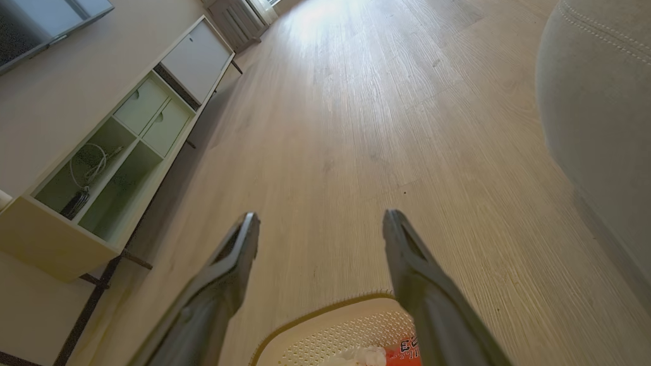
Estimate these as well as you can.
Do you think pixel (x=478, y=291) or pixel (x=190, y=15) is closer to the camera? Pixel (x=478, y=291)
farther from camera: pixel (x=555, y=50) than pixel (x=65, y=298)? No
Distance of pixel (x=190, y=15) relative to pixel (x=65, y=298) in meters? 2.52 metres
Which object, pixel (x=138, y=161) or pixel (x=279, y=41), has more distance to the camera? Pixel (x=279, y=41)
Give an estimate of the distance between pixel (x=581, y=55) and pixel (x=279, y=41). [meters] 2.61 metres
Less than 0.2 metres between the lens and pixel (x=581, y=55)? No
Based on this photo, what's the distance between pixel (x=478, y=291) and pixel (x=555, y=50) in meters? 0.38 metres
